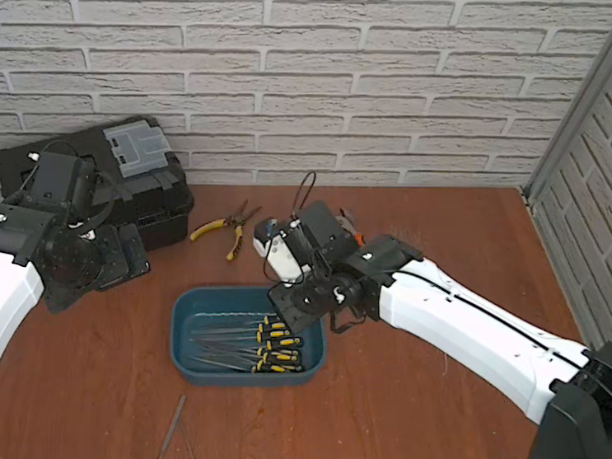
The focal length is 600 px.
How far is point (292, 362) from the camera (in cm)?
93.9
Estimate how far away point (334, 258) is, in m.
0.663
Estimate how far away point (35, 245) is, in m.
0.520
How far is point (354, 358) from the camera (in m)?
0.995
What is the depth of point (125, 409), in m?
0.931
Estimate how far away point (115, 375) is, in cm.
96.8
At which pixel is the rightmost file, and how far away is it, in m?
(270, 348), 0.981 m
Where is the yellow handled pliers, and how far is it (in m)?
(238, 217), 1.169 m
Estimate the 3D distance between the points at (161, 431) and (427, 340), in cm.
47.7
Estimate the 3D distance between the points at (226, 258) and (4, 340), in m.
0.631
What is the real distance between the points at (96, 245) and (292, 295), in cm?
25.5
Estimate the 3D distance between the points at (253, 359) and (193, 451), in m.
0.170
